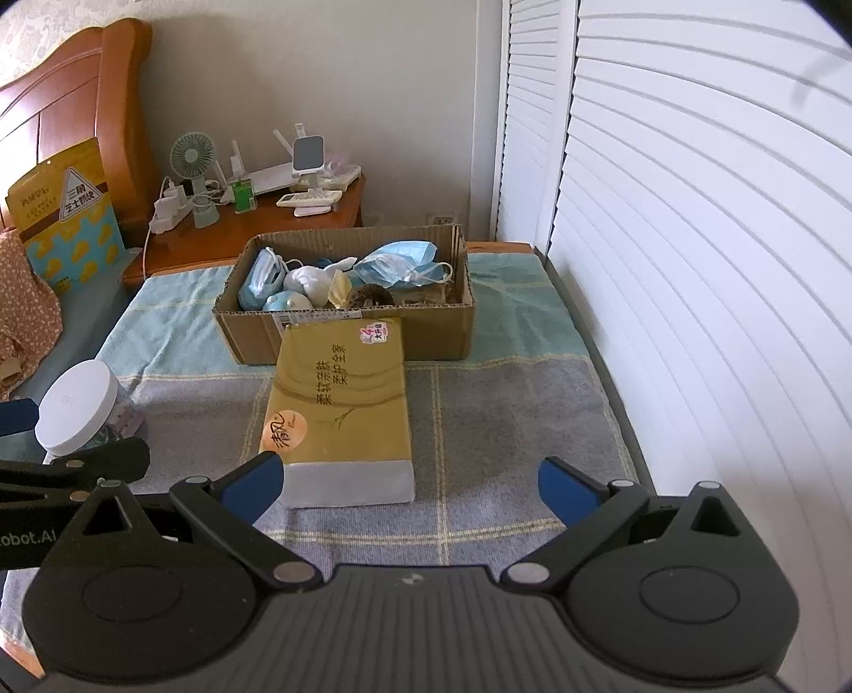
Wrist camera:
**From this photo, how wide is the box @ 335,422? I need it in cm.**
9.2 cm

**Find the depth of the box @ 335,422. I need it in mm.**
240 mm

